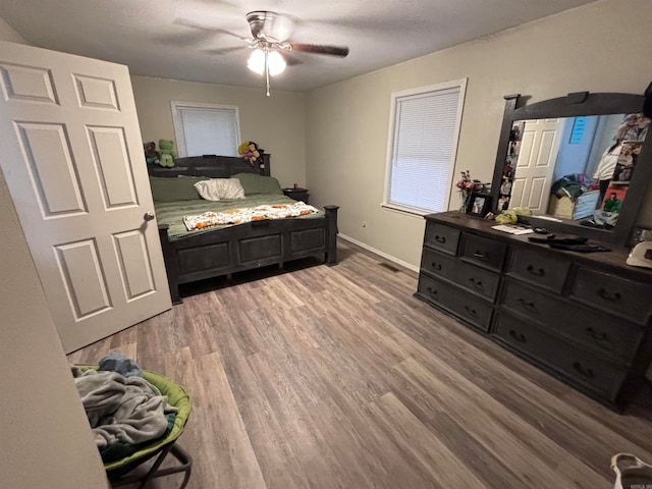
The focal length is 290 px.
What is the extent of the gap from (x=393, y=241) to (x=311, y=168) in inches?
96.3

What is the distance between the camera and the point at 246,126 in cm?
487

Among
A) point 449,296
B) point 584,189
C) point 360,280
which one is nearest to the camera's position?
point 584,189

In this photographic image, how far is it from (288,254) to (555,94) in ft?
9.04

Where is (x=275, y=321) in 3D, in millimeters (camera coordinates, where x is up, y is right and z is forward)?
(-670, -439, 2510)

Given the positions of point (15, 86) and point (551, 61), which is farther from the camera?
point (551, 61)

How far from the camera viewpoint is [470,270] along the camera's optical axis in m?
2.38

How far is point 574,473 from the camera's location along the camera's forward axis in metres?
1.36

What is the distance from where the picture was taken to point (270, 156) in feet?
17.0

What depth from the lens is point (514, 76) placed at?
2342mm

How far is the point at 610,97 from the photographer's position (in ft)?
5.99

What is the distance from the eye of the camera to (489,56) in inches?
97.4

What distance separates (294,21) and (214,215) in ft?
6.33

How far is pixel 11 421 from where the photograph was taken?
0.58 m

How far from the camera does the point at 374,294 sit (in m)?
2.96

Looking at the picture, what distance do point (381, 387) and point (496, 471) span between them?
26.5 inches

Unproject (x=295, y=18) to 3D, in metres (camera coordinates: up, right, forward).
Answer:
(1.64, -0.22, 2.10)

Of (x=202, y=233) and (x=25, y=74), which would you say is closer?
(x=25, y=74)

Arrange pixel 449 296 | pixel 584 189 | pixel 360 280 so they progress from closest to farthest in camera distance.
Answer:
1. pixel 584 189
2. pixel 449 296
3. pixel 360 280

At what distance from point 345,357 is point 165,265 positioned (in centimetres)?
182

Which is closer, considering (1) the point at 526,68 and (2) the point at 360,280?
(1) the point at 526,68

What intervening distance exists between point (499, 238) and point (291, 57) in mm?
2657

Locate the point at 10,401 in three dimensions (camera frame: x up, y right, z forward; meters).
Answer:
(-0.32, -0.63, 0.58)
